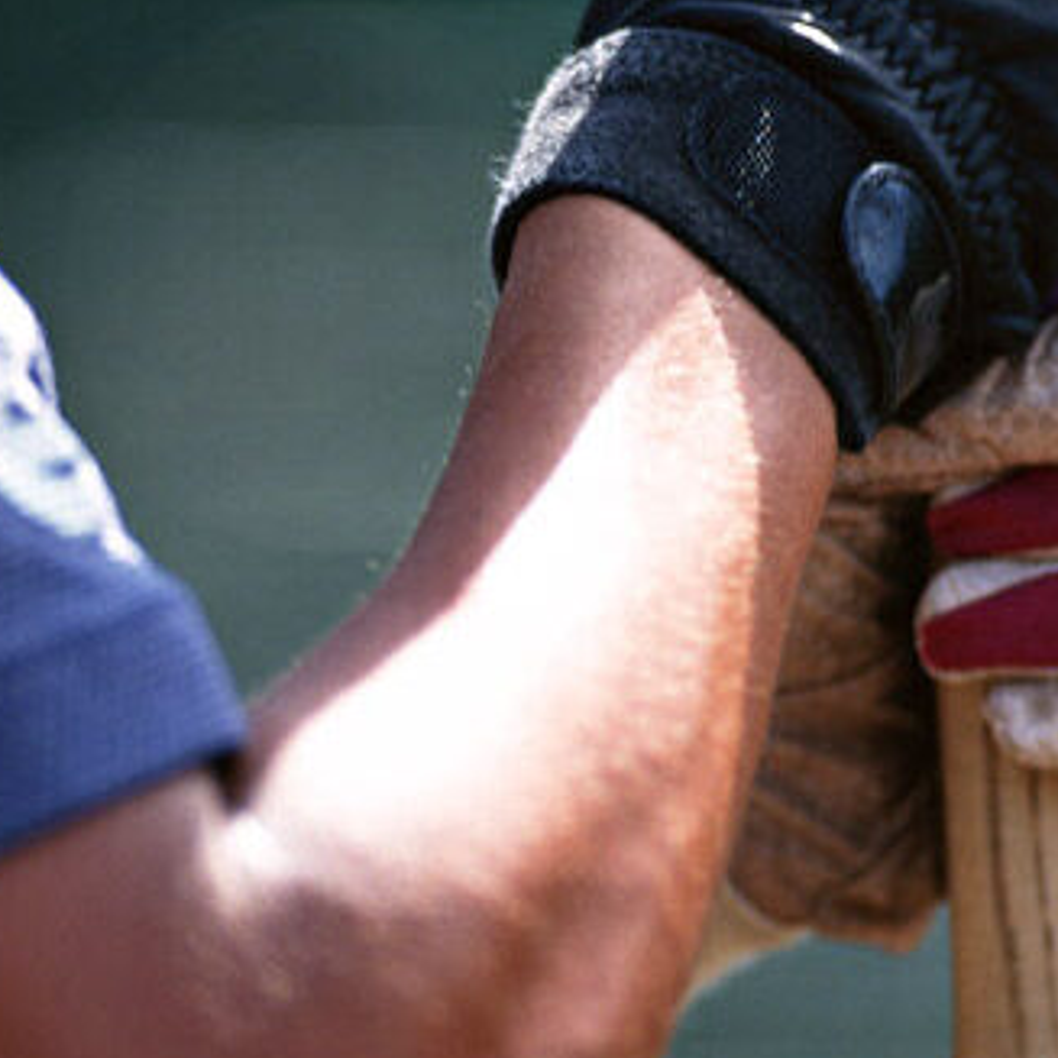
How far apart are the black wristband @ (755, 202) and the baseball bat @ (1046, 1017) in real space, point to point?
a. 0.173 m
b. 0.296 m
a
